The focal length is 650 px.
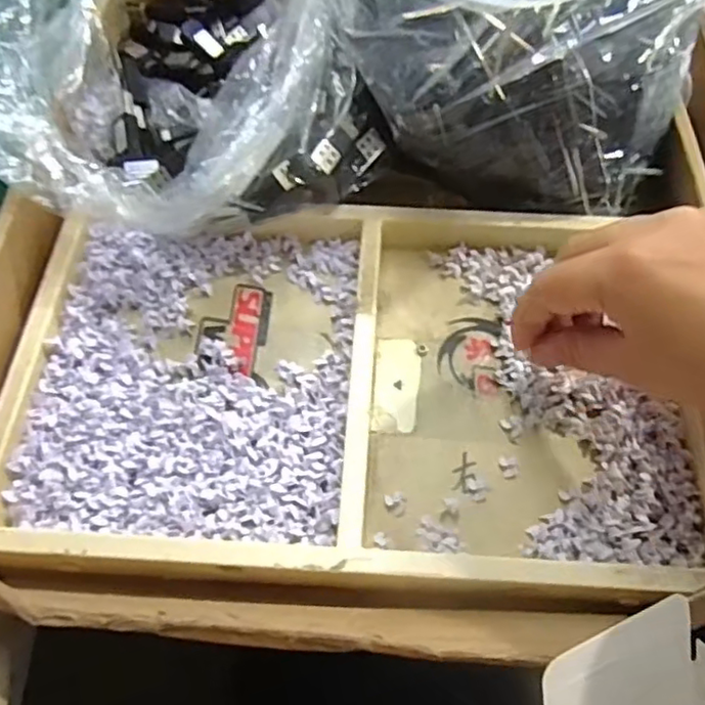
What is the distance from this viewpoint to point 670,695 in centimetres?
21.6

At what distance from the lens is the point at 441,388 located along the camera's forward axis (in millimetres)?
319

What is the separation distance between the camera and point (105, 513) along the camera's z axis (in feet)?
0.908

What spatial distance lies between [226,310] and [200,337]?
0.069 feet

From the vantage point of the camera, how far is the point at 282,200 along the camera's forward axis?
1.138ft

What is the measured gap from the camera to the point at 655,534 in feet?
0.891

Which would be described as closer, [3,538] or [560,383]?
[3,538]

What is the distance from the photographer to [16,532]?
265 millimetres

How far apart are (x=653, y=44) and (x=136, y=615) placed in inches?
13.84

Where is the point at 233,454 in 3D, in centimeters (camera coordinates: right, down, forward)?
(-5.4, 4.7, 29.4)

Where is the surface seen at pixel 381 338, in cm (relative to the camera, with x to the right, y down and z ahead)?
(1.5, -0.6, 33.3)

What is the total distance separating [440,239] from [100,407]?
0.636 feet

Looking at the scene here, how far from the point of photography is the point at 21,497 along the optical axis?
0.281 meters

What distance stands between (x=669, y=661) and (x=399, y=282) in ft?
0.710

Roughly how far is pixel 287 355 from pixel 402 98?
135 mm

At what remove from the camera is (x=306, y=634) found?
24.2 cm

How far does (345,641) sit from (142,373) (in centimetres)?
16.2

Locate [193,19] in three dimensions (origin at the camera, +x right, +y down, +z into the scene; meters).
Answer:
(-0.101, -0.211, 0.436)

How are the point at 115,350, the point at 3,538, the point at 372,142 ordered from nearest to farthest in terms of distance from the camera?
1. the point at 3,538
2. the point at 115,350
3. the point at 372,142

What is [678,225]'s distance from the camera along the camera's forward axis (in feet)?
0.731

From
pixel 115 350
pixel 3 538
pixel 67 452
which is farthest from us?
pixel 115 350

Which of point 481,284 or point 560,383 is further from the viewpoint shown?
point 481,284
